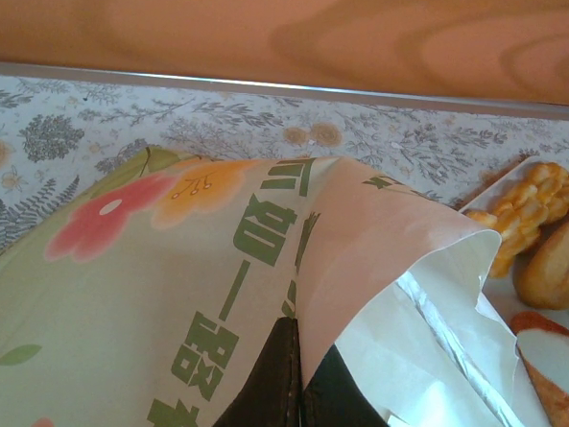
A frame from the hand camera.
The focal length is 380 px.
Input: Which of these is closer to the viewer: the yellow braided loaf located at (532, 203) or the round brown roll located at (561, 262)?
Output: the round brown roll
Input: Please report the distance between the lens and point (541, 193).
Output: 0.443 m
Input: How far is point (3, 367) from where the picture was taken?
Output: 0.229 m
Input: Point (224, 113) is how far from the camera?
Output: 0.448 m
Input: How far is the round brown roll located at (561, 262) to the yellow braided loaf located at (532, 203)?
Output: 0.083 m
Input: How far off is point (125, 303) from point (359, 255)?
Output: 0.169 m
